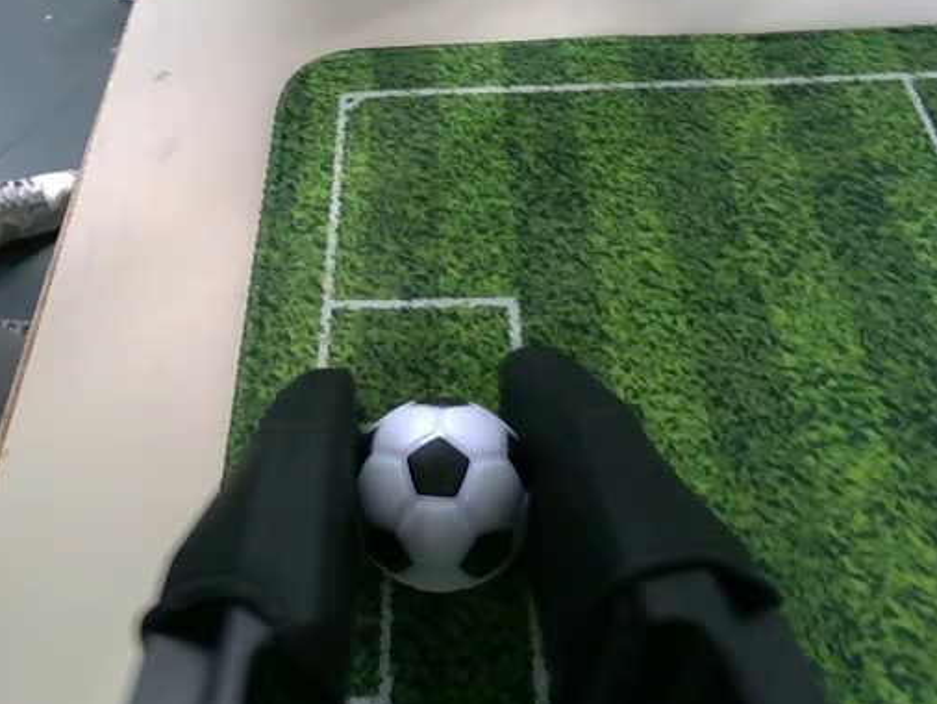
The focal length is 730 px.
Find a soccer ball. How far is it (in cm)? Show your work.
Location: (443, 491)
Endpoints: (443, 401), (443, 591)
Apparent size = 591 − 401 = 190 px
Real size ≈ 2.1 cm
Depth = focal length × real size / apparent size = 730 × 2.1 / 190 = 8.1 cm
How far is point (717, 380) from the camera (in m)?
0.107
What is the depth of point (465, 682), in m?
0.088
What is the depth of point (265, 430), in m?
0.077
